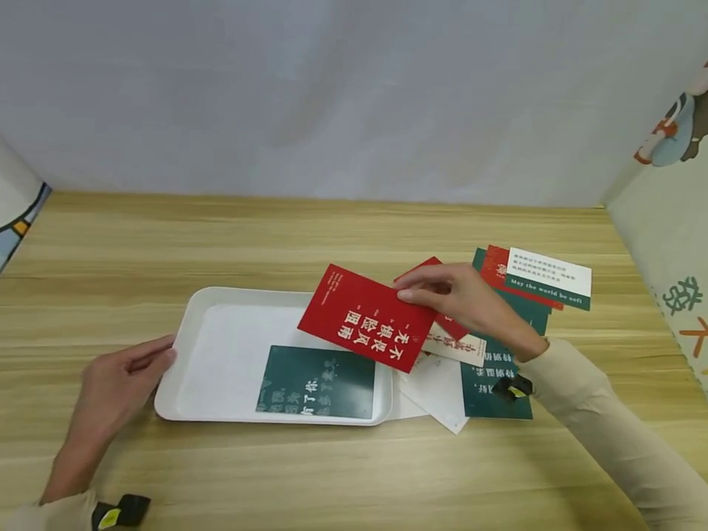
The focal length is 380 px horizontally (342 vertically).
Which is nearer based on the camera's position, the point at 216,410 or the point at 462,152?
the point at 216,410

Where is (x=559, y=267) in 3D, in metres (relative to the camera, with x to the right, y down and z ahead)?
(0.355, 0.004, 0.621)

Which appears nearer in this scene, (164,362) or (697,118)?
(164,362)

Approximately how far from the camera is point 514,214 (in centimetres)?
70.1

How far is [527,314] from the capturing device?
0.568 metres

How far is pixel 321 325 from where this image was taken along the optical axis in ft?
1.461

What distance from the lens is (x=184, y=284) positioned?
1.871 feet

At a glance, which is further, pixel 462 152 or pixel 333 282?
pixel 462 152

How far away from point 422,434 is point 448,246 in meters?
0.338

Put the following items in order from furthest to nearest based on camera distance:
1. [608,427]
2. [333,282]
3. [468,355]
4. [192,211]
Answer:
[192,211]
[468,355]
[333,282]
[608,427]

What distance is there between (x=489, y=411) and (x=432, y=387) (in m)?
0.081

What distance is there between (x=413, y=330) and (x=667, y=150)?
55.6 cm

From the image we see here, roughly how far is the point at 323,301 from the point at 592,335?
0.428 meters

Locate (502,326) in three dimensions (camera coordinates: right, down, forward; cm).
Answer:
(14.8, 6.7, 36.3)

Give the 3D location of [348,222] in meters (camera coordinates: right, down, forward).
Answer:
(-0.009, -0.084, 0.665)

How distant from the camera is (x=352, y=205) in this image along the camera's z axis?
0.692 m

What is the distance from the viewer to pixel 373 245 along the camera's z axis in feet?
2.097

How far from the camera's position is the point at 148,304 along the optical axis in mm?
542

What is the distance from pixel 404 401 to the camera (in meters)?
0.485

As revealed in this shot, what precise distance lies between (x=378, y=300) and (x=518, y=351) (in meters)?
0.164

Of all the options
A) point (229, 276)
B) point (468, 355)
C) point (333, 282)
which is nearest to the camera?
point (333, 282)

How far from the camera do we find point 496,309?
0.372m

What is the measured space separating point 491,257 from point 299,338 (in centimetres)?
35.4
